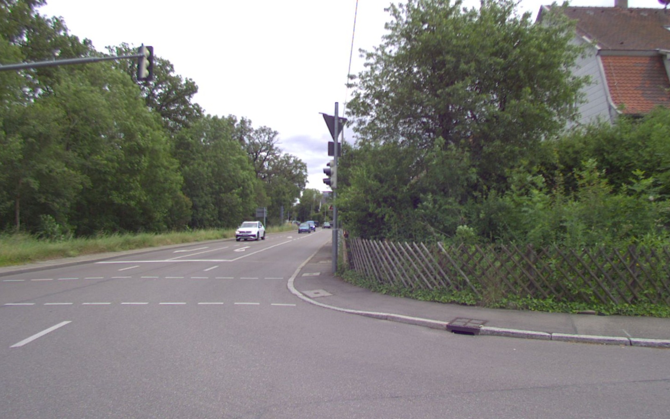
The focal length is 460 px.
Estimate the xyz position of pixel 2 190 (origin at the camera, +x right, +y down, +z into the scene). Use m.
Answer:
(-17.61, -0.98, 24.51)

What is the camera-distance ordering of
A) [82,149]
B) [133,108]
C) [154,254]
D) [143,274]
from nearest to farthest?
[143,274], [154,254], [82,149], [133,108]

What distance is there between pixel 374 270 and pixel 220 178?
49617 mm

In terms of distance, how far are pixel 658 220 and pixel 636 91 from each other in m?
12.2

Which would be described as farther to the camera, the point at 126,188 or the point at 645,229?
the point at 126,188

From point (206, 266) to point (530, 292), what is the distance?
1183 cm

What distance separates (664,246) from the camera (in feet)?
28.3

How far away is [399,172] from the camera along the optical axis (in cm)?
1158

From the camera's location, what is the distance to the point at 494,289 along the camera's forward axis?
830 cm

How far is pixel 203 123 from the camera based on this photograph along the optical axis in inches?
2109

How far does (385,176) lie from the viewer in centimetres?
1160

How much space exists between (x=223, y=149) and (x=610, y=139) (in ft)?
152

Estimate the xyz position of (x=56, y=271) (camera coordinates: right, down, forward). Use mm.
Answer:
(-9223, 1987, 15320)

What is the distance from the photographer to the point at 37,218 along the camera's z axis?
2958cm

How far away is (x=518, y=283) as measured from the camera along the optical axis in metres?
8.47

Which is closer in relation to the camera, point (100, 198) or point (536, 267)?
point (536, 267)

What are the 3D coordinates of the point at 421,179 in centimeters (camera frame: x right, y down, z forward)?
(238, -79, 1284)

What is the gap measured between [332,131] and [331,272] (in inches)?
160

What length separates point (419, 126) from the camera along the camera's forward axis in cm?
1339

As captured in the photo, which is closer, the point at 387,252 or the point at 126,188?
the point at 387,252

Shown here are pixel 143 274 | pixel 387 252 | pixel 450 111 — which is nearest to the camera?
pixel 387 252

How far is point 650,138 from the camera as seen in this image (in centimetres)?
1144

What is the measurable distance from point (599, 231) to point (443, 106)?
399 cm
